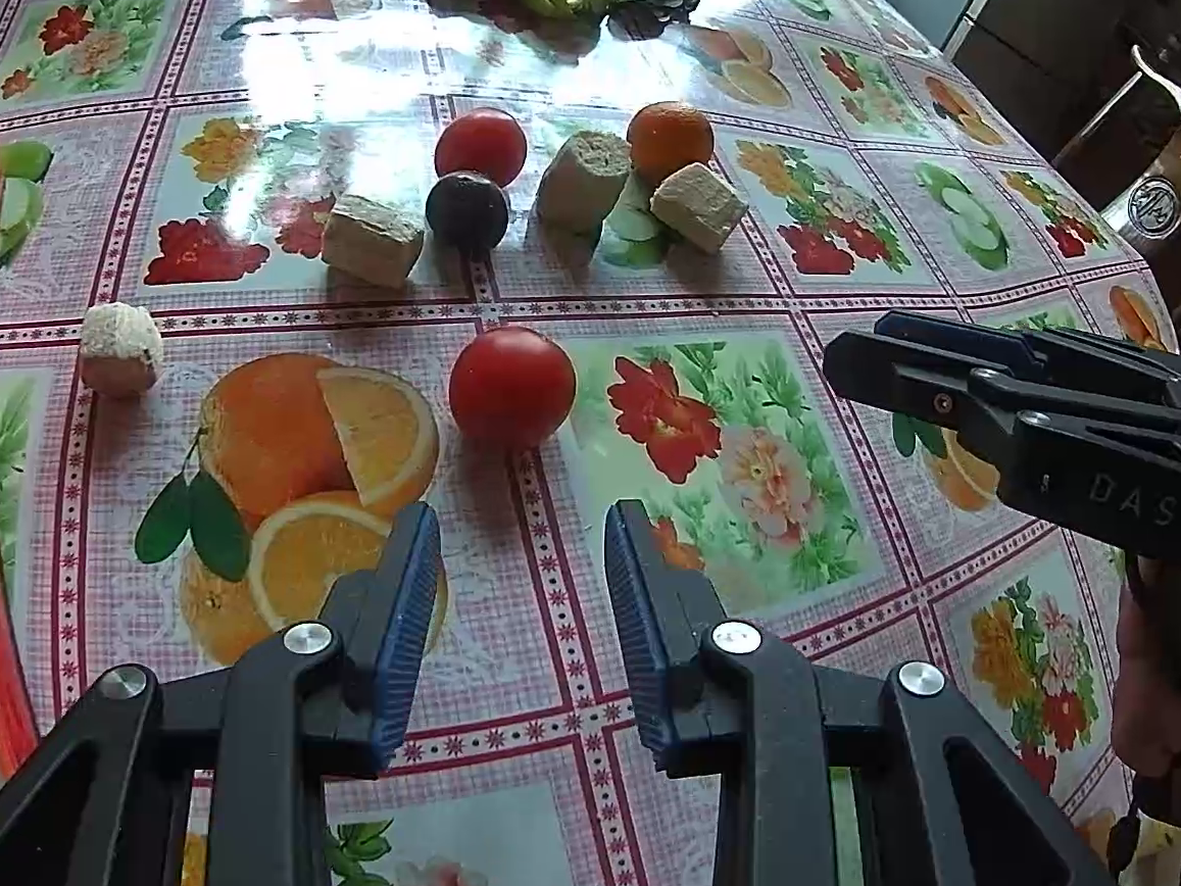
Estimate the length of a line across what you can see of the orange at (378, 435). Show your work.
Physical span: about 2.6 cm
Edge pixels: (341, 448), (433, 417)
Span in the image = sqrt((433 - 341)^2 + (448 - 417)^2) = 97 px
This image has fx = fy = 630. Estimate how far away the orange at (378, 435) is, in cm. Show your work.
Distance = focal length * physical span / span in the image = 630 * 2.6 / 97 = 16.9 cm
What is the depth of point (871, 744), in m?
0.062
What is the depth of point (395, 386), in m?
0.173
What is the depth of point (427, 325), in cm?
18.8
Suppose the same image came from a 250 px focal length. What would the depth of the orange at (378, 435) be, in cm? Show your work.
Distance = focal length * physical span / span in the image = 250 * 2.6 / 97 = 6.7 cm
